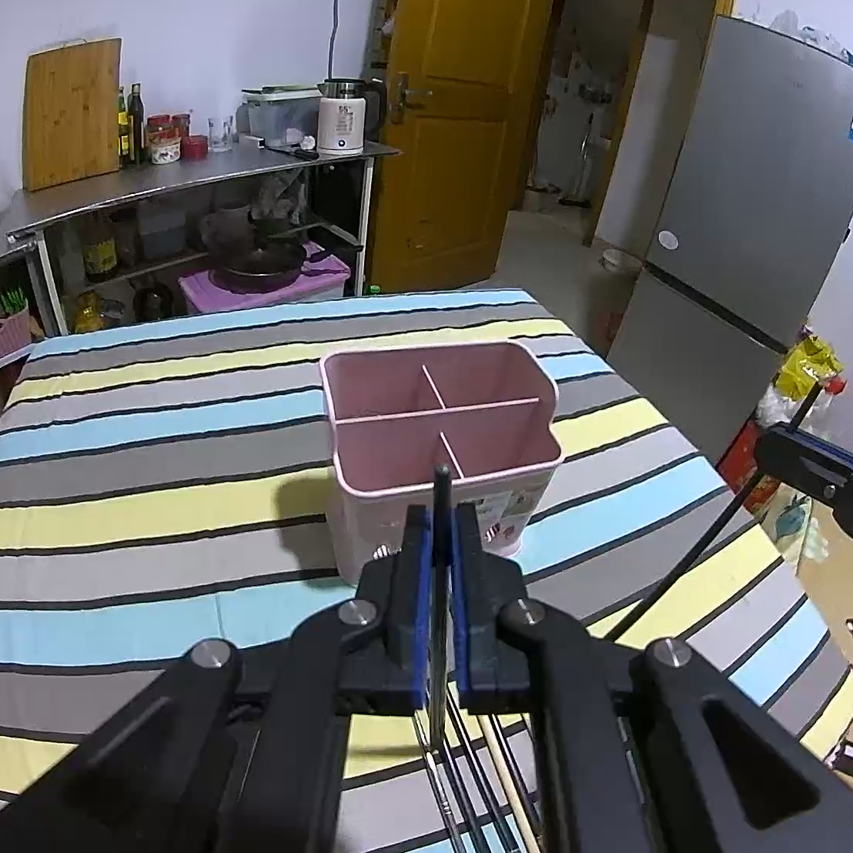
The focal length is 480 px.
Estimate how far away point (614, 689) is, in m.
0.061
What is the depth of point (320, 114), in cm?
120.0
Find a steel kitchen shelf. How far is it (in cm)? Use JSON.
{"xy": [197, 175], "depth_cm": 102.5}
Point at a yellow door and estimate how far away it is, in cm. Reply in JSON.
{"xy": [461, 75], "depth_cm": 147.7}
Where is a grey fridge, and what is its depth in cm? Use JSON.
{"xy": [744, 191], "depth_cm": 91.2}
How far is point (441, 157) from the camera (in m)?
1.660
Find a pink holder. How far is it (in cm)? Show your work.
Location: (436, 421)
Edge pixels: (334, 467), (561, 450)
Span in pixels = sqrt((561 - 334)^2 + (467 - 450)^2) = 228 px
Real span: about 15.0 cm
Depth = focal length * real span / span in pixels = 480 * 15.0 / 228 = 31.6 cm
